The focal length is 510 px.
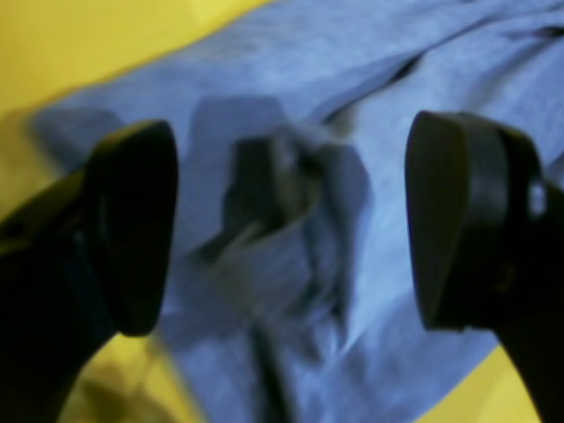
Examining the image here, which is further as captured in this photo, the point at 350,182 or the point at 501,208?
the point at 350,182

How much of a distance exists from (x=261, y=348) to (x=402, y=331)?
0.063 m

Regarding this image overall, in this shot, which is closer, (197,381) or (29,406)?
(29,406)

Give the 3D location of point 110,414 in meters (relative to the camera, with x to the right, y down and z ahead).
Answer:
(-0.058, 0.068, 0.176)

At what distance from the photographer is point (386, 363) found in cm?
21.1

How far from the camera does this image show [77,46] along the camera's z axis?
0.166 m

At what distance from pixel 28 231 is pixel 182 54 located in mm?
113

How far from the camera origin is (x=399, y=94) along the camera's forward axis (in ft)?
0.666

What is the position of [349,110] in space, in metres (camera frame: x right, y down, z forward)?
(0.027, -0.040, 0.198)

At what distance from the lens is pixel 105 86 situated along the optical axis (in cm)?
16.7

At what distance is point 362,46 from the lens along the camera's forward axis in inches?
7.86

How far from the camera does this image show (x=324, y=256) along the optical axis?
191mm

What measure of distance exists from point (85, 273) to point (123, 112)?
9.5cm

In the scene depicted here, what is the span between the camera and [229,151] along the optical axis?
183 millimetres

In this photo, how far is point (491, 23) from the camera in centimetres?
22.6

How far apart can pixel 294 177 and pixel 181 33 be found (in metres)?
0.066

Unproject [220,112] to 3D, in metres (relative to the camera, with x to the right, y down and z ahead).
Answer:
(-0.022, -0.035, 0.180)

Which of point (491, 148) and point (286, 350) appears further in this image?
point (286, 350)

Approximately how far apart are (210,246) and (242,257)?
0.040ft

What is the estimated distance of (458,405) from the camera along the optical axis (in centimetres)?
23.6
